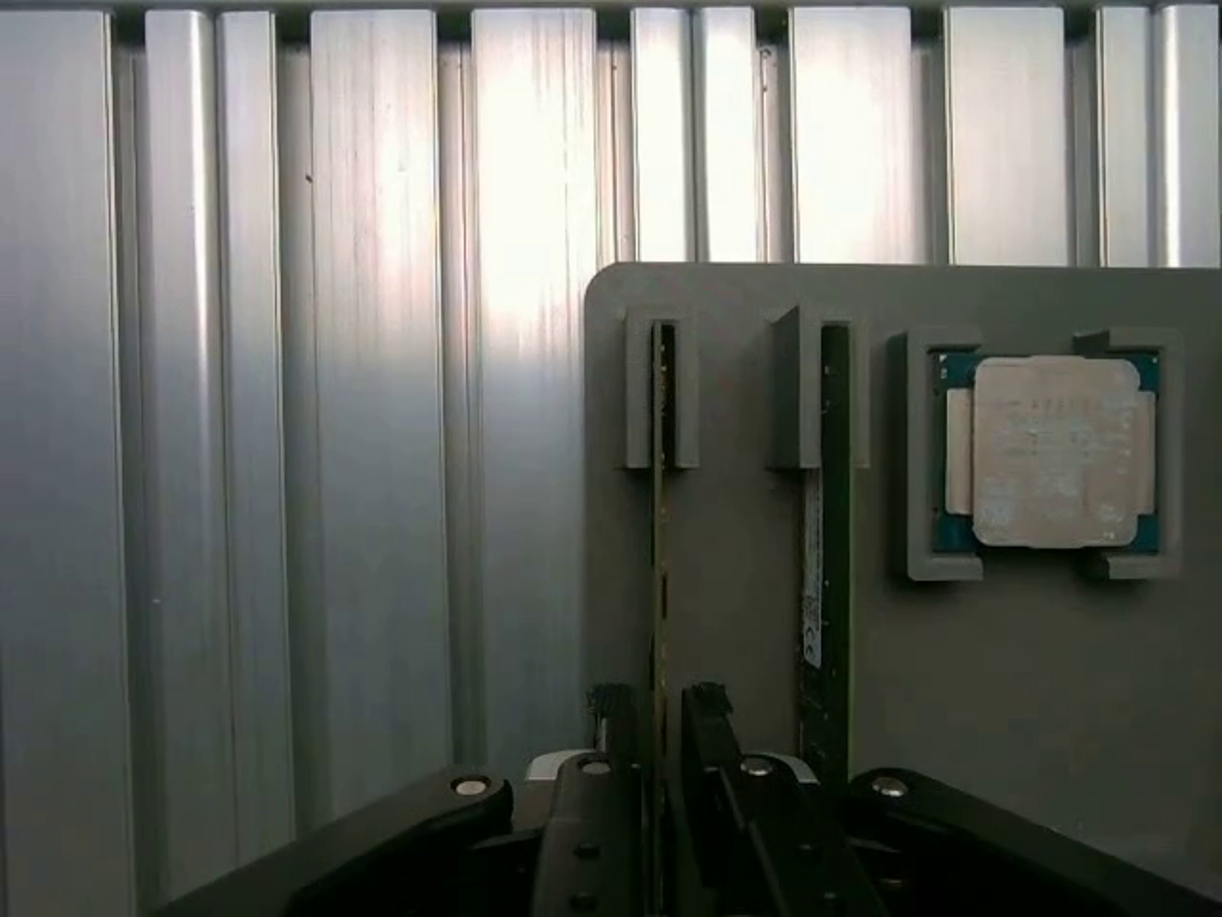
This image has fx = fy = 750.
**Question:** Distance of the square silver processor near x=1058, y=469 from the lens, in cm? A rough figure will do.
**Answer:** 17

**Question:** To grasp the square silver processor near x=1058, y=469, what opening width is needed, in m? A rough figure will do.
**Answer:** 0.05

